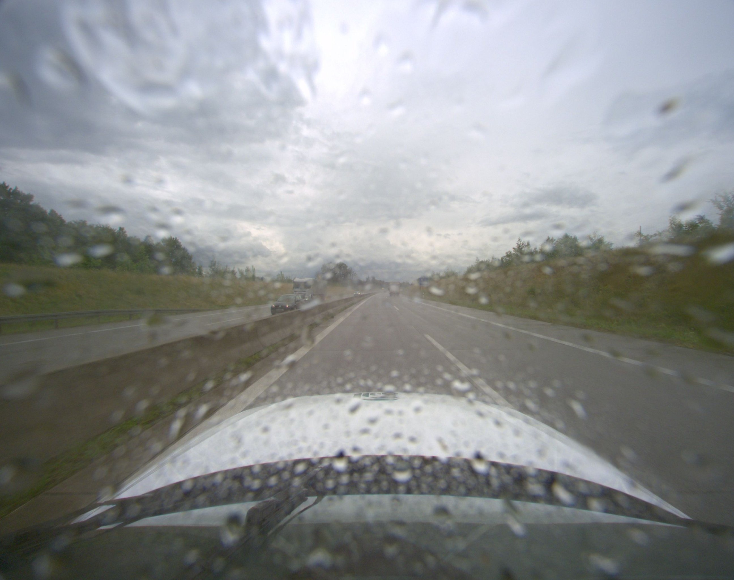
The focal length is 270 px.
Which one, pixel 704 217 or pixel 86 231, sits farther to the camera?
pixel 86 231

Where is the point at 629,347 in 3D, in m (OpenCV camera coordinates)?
(6.69, 1.52, 7.13)

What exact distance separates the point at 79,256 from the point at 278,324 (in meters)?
28.7

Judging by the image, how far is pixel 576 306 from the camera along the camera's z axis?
1679cm

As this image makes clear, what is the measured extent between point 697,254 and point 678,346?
11.3 m

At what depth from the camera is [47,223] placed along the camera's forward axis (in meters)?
47.7

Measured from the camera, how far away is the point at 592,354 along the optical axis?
642 cm

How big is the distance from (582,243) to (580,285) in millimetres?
17678

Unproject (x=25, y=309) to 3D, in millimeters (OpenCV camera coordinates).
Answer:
(-19794, 1196, 15676)

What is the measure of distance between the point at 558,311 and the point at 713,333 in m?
6.49

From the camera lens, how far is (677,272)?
13.6 m

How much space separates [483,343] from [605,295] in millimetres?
12391

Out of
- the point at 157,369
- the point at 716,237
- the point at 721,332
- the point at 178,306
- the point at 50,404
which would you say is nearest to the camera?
the point at 50,404

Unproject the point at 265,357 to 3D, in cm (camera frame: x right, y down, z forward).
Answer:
(-248, 159, 640)

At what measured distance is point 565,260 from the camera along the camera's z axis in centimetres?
2517

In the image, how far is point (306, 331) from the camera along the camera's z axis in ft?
34.5

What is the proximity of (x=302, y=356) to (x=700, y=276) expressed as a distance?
1778 centimetres

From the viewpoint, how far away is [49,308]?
1678 centimetres

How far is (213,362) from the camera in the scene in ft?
16.6

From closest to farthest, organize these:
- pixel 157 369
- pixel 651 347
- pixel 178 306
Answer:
pixel 157 369
pixel 651 347
pixel 178 306

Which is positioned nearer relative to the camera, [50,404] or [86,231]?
[50,404]

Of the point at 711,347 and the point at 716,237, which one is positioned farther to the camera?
the point at 716,237

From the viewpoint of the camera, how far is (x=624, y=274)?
661 inches
